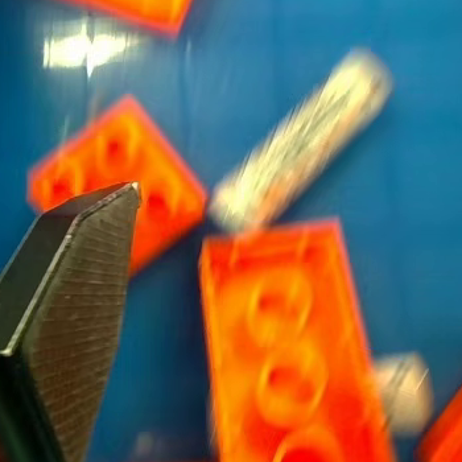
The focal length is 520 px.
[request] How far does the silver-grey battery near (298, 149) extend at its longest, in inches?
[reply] 2 in
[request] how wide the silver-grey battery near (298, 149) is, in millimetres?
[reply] 16 mm
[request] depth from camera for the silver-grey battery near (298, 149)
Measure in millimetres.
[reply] 124 mm
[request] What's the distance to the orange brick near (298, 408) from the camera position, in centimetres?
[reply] 10 cm
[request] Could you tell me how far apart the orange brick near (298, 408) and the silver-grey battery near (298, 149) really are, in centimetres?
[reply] 6 cm
